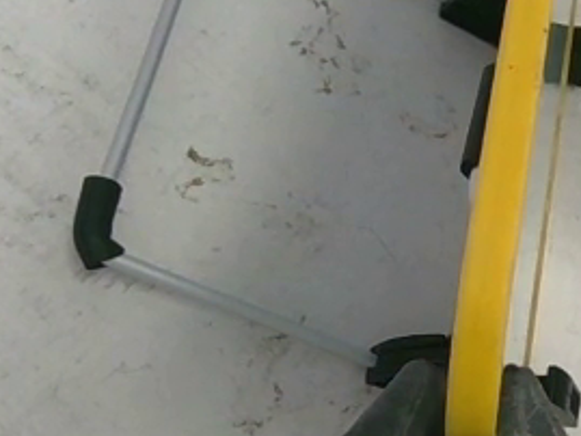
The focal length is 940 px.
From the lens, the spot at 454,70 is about 363mm away.
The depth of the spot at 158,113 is 310mm.
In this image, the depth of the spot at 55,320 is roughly 278mm.
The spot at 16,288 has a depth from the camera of 277mm.
